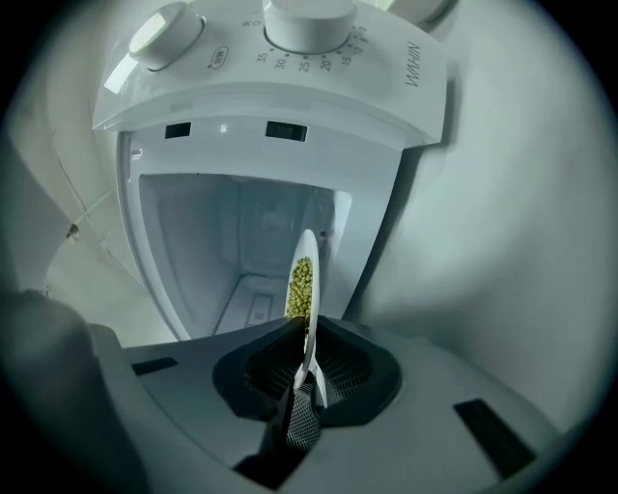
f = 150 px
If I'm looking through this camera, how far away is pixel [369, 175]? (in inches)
approx. 3.6 inches
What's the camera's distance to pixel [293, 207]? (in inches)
approx. 13.7 inches
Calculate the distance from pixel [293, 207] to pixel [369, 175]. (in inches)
approx. 10.8 inches
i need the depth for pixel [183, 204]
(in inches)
approx. 5.7 inches
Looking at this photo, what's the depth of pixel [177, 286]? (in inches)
approx. 5.6 inches
